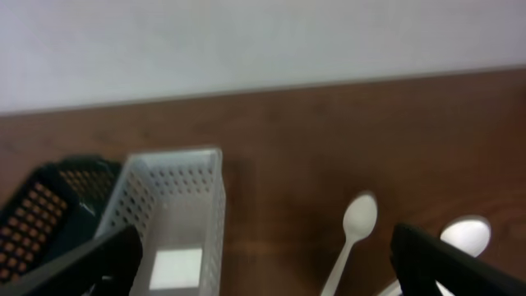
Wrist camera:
Of the right or left border of the picture, which does the smooth white spoon at (466, 233) sit nearer to? Format: JSON
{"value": "right"}

Swiping the smooth white spoon at (466, 233) toward the gripper: left or right, from the camera's view? Format: JSON
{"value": "left"}

